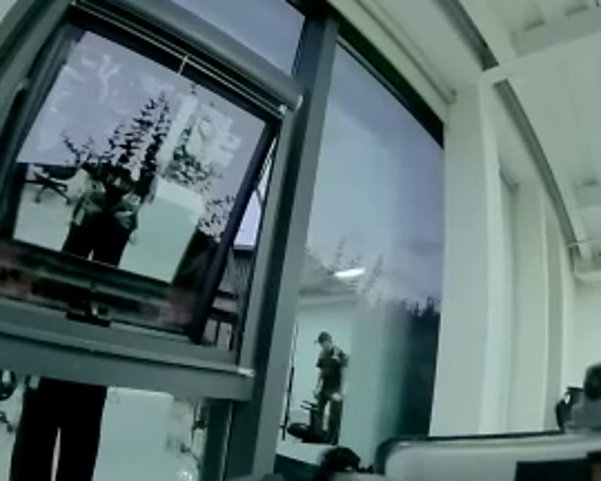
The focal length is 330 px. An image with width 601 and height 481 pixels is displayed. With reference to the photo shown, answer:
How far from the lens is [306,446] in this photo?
37.79 inches

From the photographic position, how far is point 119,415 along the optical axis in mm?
652

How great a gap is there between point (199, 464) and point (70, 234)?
2.141ft

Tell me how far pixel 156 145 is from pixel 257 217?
30.7 centimetres

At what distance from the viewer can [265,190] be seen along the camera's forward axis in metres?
0.91

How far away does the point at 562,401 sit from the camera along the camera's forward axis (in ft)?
6.24

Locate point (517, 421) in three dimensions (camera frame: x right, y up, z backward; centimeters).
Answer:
(134.6, -106.0, -163.4)

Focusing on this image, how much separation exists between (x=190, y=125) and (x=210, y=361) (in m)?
0.58

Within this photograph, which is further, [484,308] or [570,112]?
[570,112]

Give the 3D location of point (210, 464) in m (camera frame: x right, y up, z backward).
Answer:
(-0.238, -0.568, -0.723)

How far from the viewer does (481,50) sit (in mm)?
1577

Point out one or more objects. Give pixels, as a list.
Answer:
- window [121, 214]

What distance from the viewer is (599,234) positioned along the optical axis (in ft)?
8.57

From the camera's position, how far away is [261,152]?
945 millimetres

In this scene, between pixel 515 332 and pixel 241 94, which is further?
pixel 515 332

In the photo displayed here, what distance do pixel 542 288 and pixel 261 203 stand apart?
6.300 ft

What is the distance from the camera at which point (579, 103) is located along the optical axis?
166.9 cm
